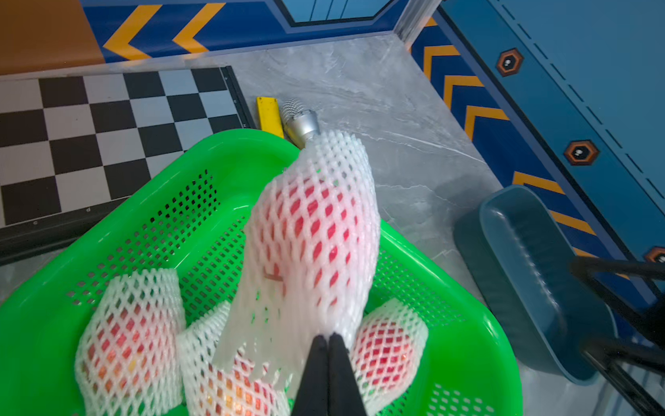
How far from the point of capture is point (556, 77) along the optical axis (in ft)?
1.49

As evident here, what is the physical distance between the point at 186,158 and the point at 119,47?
0.25m

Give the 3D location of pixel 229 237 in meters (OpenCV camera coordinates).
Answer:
(-0.117, 0.031, 0.303)

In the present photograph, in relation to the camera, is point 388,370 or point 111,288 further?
point 388,370

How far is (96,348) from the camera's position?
0.613 ft

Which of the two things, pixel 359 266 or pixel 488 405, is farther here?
pixel 488 405

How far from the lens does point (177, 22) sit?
355 mm

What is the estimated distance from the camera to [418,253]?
274mm

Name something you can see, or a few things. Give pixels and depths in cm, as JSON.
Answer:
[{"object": "checkerboard", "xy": [80, 128], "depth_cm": 25.7}]

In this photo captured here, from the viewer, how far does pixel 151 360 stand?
200 millimetres

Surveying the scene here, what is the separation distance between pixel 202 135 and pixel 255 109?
0.352 feet

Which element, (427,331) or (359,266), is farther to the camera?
(427,331)

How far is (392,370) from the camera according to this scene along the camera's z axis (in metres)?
0.26

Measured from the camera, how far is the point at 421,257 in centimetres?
27.4

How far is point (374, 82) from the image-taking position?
50.0cm

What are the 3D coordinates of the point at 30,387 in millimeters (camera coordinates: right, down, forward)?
(-186, 103, 165)

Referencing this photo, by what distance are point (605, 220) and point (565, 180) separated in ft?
0.28

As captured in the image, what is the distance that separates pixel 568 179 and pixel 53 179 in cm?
73.2
